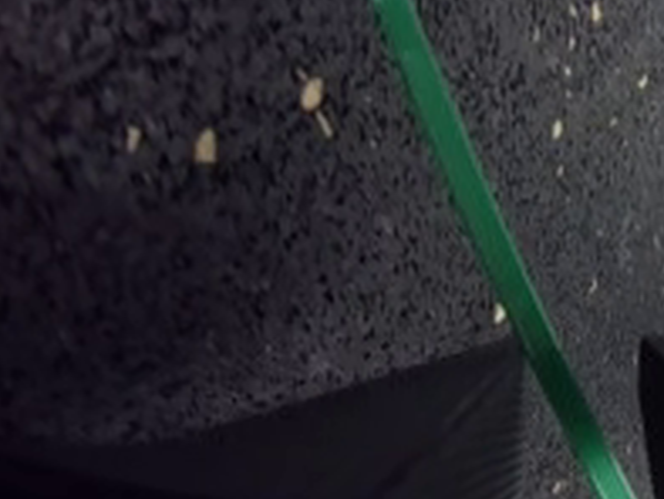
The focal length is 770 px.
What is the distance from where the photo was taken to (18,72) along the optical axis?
0.080 meters

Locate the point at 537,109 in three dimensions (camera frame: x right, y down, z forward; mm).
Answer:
(49, -34, 179)

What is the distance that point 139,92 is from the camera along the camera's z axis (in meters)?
0.093

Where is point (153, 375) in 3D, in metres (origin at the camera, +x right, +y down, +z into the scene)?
(-0.026, 0.018, 0.106)

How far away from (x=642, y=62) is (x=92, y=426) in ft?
0.676

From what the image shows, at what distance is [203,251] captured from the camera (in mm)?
108

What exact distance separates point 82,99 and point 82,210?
13 mm

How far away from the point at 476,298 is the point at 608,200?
84mm

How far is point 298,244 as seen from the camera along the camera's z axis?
0.407 feet

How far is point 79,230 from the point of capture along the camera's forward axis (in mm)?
92

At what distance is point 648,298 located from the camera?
29.5 centimetres

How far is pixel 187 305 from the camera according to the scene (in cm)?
10.8

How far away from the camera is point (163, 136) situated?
98 millimetres

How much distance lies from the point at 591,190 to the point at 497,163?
63 mm

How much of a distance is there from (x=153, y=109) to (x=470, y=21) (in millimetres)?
76

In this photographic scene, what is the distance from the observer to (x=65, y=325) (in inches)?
3.65

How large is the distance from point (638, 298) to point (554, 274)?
9.4 cm

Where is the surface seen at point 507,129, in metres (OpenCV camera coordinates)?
(0.039, -0.027, 0.168)

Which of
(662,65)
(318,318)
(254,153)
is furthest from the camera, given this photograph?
(662,65)

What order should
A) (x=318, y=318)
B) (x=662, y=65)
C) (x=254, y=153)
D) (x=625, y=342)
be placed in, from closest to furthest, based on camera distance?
(x=254, y=153) < (x=318, y=318) < (x=662, y=65) < (x=625, y=342)

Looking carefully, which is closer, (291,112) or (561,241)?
(291,112)

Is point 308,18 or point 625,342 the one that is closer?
point 308,18

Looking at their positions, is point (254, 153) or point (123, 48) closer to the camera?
point (123, 48)
